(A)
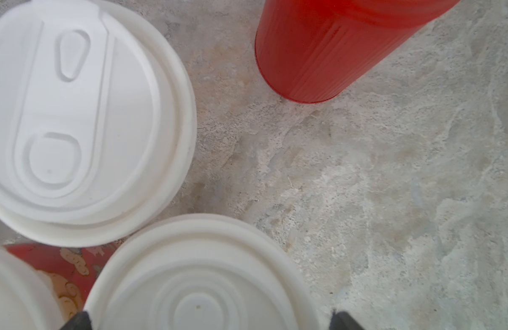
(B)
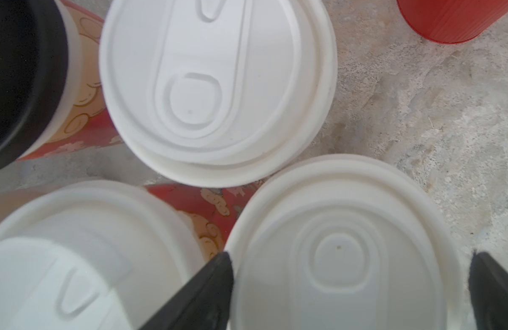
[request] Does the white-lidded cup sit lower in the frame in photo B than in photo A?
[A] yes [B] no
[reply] [B]
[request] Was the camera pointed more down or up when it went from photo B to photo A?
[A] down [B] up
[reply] [B]
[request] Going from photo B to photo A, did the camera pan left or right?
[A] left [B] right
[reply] [B]
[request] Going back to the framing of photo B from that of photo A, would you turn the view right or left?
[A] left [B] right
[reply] [A]
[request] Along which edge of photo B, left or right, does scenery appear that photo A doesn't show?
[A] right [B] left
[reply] [B]
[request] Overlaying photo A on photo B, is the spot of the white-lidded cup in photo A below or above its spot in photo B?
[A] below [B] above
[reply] [A]
